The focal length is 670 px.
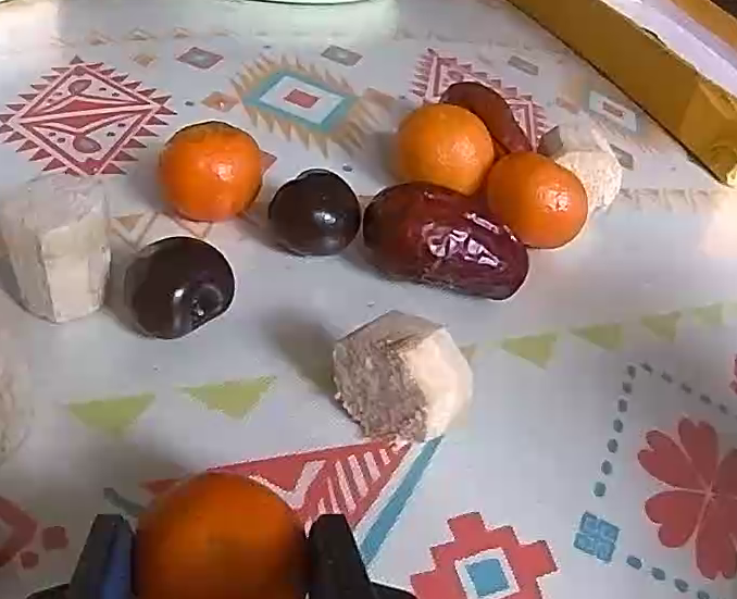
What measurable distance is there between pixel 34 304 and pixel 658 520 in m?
0.181

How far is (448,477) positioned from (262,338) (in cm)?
6.2

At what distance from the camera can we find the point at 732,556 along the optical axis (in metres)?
0.164

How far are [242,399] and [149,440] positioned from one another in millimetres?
26

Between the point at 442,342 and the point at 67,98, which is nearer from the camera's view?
the point at 442,342

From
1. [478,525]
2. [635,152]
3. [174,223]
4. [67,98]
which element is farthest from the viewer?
[635,152]

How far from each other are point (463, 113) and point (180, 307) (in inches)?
4.97

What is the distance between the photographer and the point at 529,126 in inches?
12.20

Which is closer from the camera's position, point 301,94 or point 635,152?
point 301,94

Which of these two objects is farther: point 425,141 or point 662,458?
point 425,141

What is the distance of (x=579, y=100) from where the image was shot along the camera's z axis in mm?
351

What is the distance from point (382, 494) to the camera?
0.154 metres

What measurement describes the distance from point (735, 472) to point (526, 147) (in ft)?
0.449

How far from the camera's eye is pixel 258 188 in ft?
0.678

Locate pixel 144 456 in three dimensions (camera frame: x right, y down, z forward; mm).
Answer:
(-52, 36, 146)

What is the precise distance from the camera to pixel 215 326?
0.179 metres

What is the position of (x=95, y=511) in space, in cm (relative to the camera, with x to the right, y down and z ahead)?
(-5.9, 4.7, 13.3)

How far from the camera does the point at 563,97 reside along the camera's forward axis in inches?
13.69

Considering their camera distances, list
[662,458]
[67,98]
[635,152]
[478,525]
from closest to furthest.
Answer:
1. [478,525]
2. [662,458]
3. [67,98]
4. [635,152]

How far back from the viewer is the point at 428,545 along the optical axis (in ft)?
0.483

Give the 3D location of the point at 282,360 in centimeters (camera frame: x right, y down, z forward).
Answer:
(-2.3, 1.6, 17.6)

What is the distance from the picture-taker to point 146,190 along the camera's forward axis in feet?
0.706

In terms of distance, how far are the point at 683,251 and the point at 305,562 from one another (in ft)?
0.731
